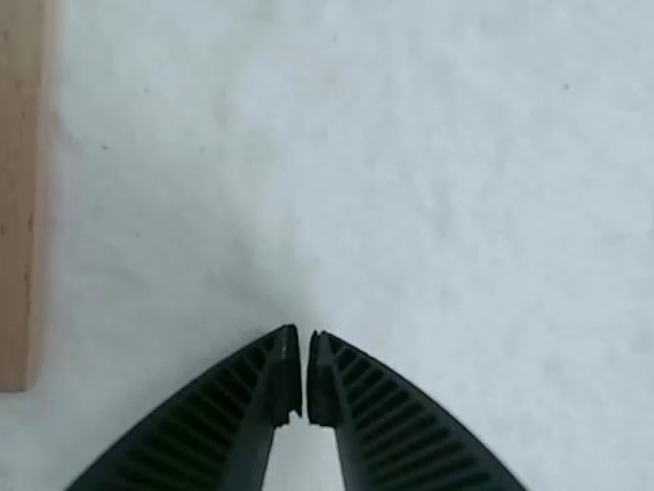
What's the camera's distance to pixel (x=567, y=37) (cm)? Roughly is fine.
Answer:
13 centimeters
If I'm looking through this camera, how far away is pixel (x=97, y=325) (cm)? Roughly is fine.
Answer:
13 centimeters
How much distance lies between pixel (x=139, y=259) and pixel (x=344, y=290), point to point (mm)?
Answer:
43 millimeters
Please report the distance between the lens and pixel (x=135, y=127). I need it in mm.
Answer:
121 millimeters
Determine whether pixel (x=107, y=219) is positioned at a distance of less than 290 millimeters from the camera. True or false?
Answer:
true
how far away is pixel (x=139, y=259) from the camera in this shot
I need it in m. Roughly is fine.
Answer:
0.12 meters
